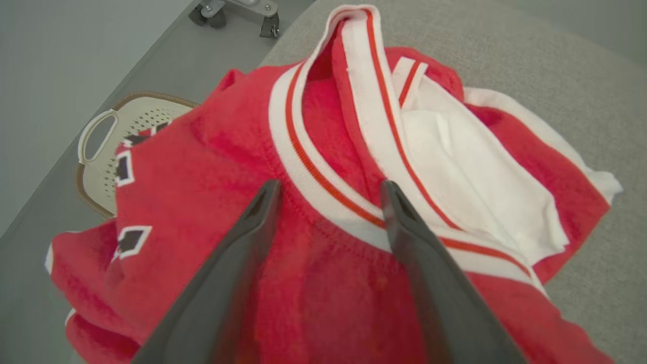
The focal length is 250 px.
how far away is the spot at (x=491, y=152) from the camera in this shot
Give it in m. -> 0.124 meters
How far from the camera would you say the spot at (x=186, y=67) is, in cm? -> 66.4 centimeters
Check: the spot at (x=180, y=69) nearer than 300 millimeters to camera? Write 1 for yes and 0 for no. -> 0
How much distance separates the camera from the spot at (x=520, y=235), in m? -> 0.118 meters
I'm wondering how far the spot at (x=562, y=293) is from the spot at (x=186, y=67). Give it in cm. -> 81.7 centimeters
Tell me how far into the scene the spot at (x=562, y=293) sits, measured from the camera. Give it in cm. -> 12.8 centimeters
